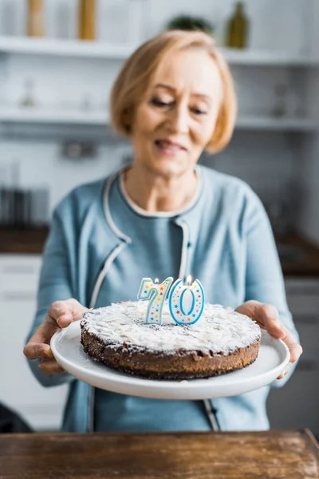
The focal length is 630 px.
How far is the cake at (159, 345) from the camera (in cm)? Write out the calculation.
Edges: (80, 336), (260, 344)
Real size ≈ 28.1 cm
Size in pixels = √((260 − 80)² + (344 − 336)²) = 180 px
Distance = focal length × real size / size in pixels = 630 × 28.1 / 180 = 98.3 cm
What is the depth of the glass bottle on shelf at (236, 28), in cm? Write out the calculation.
Edges: (240, 2), (235, 48)
Real size ≈ 25.1 cm
Size in pixels = √((240 − 235)² + (48 − 2)²) = 46 px
Distance = focal length × real size / size in pixels = 630 × 25.1 / 46 = 343.8 cm
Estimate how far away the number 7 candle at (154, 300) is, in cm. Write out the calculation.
Edges: (157, 279), (145, 322)
Real size ≈ 7.5 cm
Size in pixels = √((157 − 145)² + (322 − 279)²) = 45 px
Distance = focal length × real size / size in pixels = 630 × 7.5 / 45 = 105.0 cm
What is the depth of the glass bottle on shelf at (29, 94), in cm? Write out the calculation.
Edges: (28, 78), (28, 107)
Real size ≈ 16.2 cm
Size in pixels = 107 − 78 = 29 px
Distance = focal length × real size / size in pixels = 630 × 16.2 / 29 = 351.9 cm
